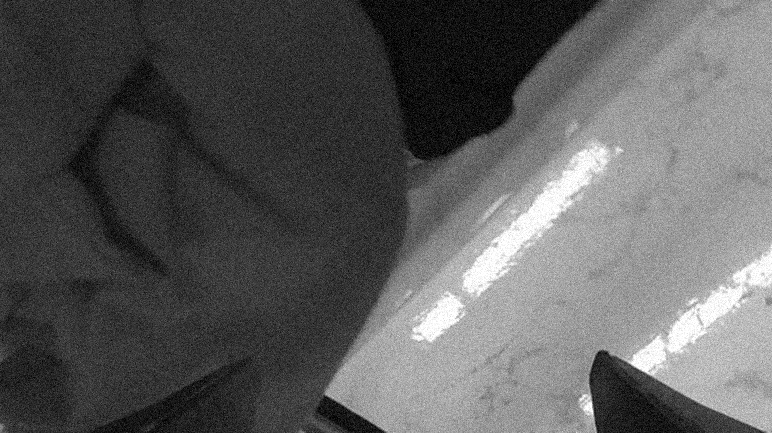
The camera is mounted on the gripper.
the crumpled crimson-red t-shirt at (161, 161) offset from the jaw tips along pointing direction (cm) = 3.9
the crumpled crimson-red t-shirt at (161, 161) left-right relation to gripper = left
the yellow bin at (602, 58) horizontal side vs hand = right
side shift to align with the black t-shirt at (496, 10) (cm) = right: 2.0
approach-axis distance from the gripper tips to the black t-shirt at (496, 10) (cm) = 7.7
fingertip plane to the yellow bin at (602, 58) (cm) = 7.5
